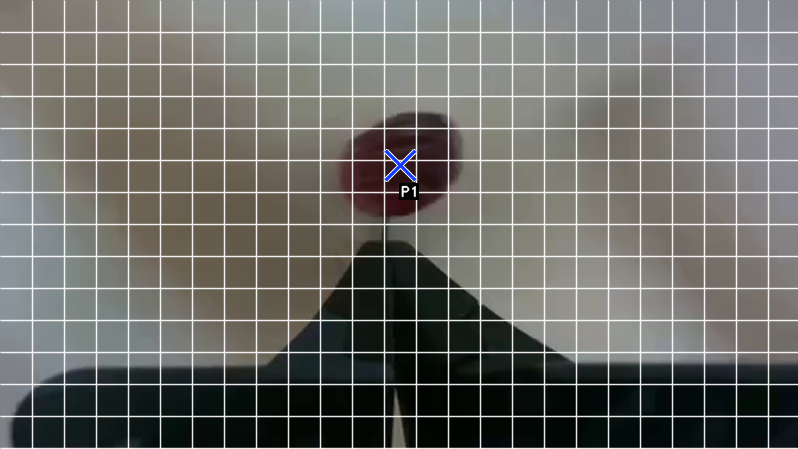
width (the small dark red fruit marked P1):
2.8 centimeters
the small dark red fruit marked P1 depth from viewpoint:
11.0 centimeters
